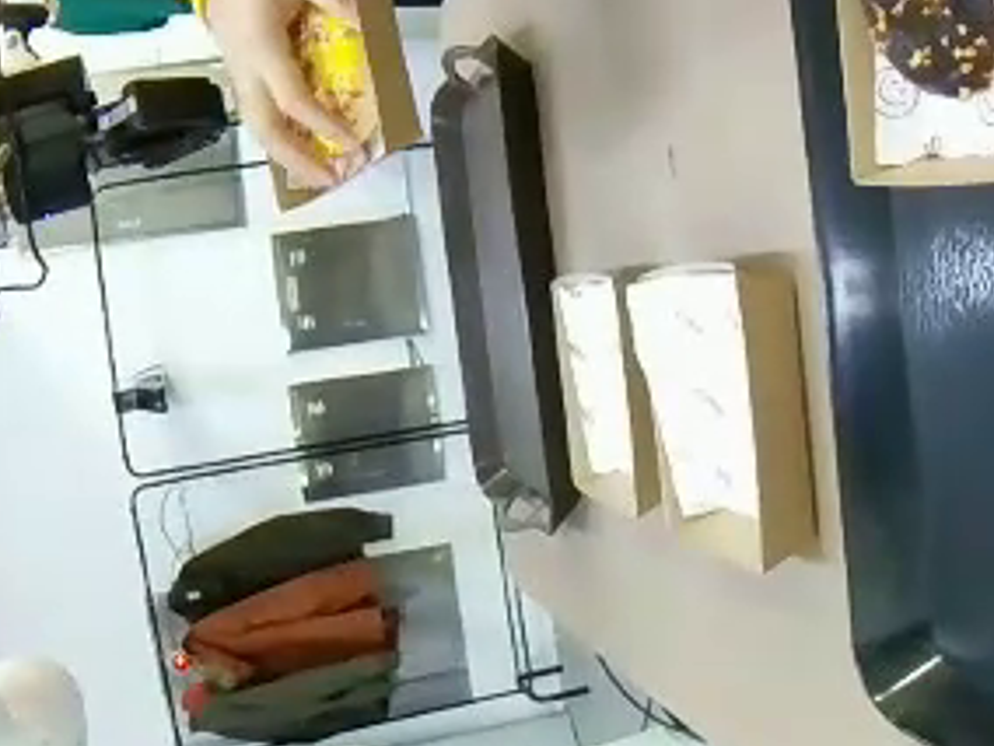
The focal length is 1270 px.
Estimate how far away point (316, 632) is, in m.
4.128
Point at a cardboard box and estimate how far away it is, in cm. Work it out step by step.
Location: (775, 530)
Edges: (709, 267), (735, 564)
Size in pixels = √((735 − 709)² + (564 − 267)²) = 298 px
Actual size ≈ 15.1 cm
Depth = focal length × actual size / size in pixels = 1270 × 15.1 / 298 = 64.4 cm
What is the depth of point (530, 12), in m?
0.881
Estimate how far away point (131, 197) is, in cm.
389.4
